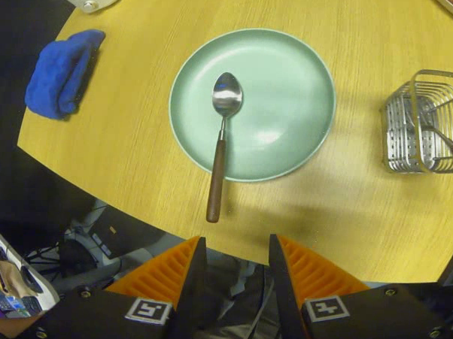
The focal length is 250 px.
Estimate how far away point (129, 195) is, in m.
0.338
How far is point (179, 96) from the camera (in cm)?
31.4
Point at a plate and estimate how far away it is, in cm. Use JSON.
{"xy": [288, 89], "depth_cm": 29.4}
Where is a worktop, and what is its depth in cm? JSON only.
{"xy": [348, 216], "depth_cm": 25.2}
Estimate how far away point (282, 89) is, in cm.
29.6
